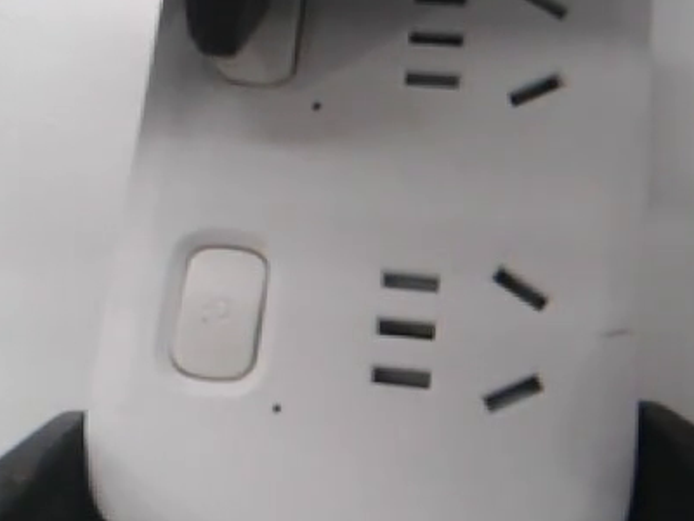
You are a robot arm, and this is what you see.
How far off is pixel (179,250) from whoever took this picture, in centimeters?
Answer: 11.7 centimeters
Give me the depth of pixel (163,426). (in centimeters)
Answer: 11.0 centimeters
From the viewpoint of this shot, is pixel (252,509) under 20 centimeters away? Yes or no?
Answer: yes
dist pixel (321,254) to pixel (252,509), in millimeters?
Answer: 34 millimeters
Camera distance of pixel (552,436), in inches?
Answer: 4.2 inches
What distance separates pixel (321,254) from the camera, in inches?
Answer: 4.5 inches
